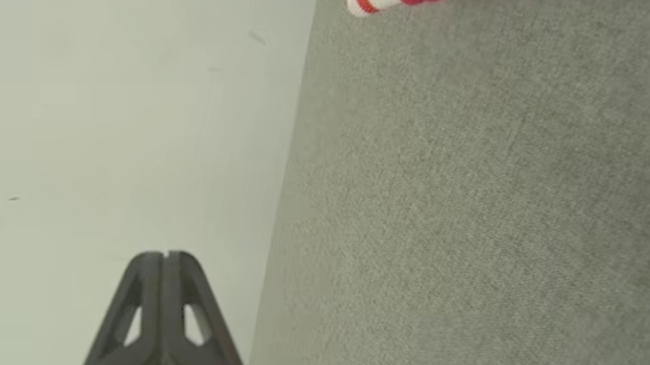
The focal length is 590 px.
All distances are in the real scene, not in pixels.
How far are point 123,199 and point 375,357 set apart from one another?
37.0 cm

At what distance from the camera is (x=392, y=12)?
0.863 feet

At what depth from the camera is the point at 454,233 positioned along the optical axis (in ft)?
0.71

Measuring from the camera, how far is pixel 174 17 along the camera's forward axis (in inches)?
19.63

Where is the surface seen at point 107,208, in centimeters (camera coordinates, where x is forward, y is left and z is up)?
(55.6, 21.3, -2.6)

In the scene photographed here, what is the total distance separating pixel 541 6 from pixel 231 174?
42.9cm

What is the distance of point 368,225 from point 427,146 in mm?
57

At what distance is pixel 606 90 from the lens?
0.16m

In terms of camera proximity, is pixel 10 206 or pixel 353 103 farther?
pixel 10 206

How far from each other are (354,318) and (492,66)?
0.433 ft

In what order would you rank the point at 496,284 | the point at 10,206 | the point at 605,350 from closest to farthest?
the point at 605,350
the point at 496,284
the point at 10,206

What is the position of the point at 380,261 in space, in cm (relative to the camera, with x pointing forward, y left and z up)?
(26.1, -2.2, -3.4)

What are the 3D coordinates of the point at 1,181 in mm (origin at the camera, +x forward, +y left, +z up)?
(508, 301, 2)

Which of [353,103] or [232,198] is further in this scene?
[232,198]

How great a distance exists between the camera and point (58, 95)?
0.49 m

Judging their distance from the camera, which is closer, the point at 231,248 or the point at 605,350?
the point at 605,350

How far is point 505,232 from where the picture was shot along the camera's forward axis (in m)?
0.19

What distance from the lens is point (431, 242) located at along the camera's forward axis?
0.23 metres

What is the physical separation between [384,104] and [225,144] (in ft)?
1.06

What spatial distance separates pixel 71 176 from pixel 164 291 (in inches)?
19.32

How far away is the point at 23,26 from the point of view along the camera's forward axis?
45.8cm

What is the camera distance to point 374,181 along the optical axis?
0.885 ft

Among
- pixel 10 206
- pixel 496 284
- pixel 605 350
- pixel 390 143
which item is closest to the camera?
pixel 605 350
